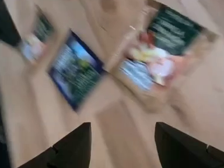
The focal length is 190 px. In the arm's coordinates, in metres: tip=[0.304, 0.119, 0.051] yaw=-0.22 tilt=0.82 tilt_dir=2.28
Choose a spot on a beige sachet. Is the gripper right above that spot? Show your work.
Beige sachet: at (163, 41)
Spot straight below the gripper: (168, 124)
Offset right in the picture ≈ 0.000 m
Offset up in the picture ≈ 0.068 m
Picture right, in the arm's axes = (cos(yaw), sin(yaw)) = (cos(-0.22), sin(-0.22)) = (0.976, -0.218)
Picture up, in the arm's axes = (-sin(yaw), cos(yaw)) = (0.218, 0.976)
Move = offset right × picture right + offset up × picture up = 0.000 × (0.976, -0.218) + 0.068 × (0.218, 0.976) = (0.015, 0.066) m
New position = tip + move = (0.304, 0.119) + (0.015, 0.066) = (0.319, 0.185) m
Distance to move = √(0.015² + 0.066²) = 0.068 m
Lined up (within 0.02 m)? 0.068 ≥ 0.02, so no
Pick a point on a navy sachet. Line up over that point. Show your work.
Navy sachet: at (76, 68)
Spot straight below the gripper: (168, 124)
Offset right in the picture ≈ -0.098 m
Offset up in the picture ≈ 0.059 m
Picture right, in the arm's axes = (cos(yaw), sin(yaw)) = (cos(-0.22), sin(-0.22)) = (0.976, -0.218)
Picture up, in the arm's axes = (-sin(yaw), cos(yaw)) = (0.218, 0.976)
Move = offset right × picture right + offset up × picture up = -0.098 × (0.976, -0.218) + 0.059 × (0.218, 0.976) = (-0.083, 0.079) m
New position = tip + move = (0.304, 0.119) + (-0.083, 0.079) = (0.221, 0.198) m
Distance to move = √((-0.083)² + 0.079²) = 0.115 m
Lined up already (within 0.02 m)? 0.115 ≥ 0.02, so no
